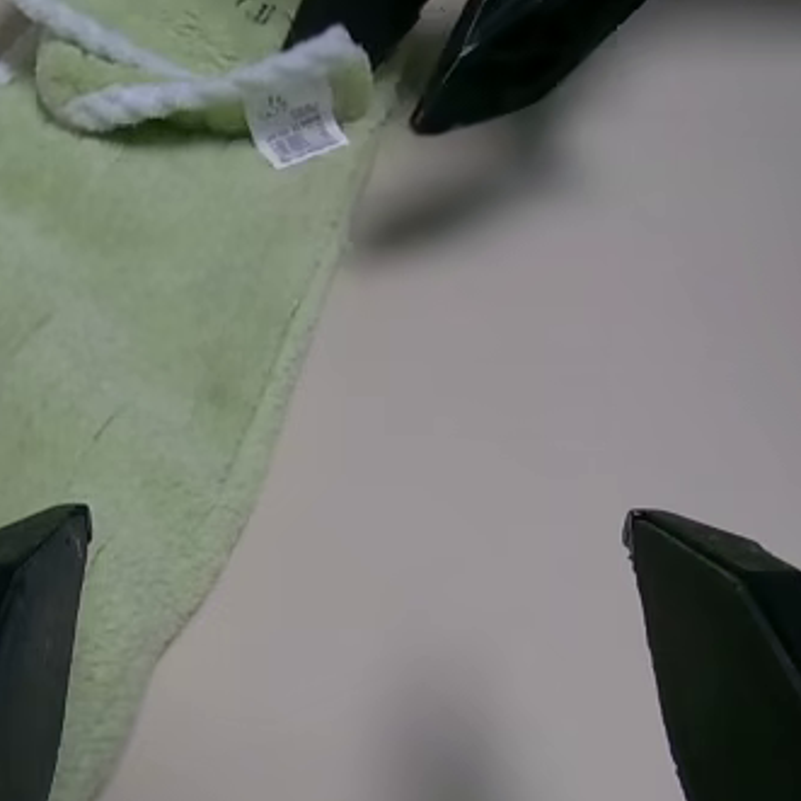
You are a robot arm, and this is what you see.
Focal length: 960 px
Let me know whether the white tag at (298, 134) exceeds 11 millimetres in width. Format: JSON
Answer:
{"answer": true}
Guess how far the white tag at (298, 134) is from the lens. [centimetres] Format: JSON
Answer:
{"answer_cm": 28.6}
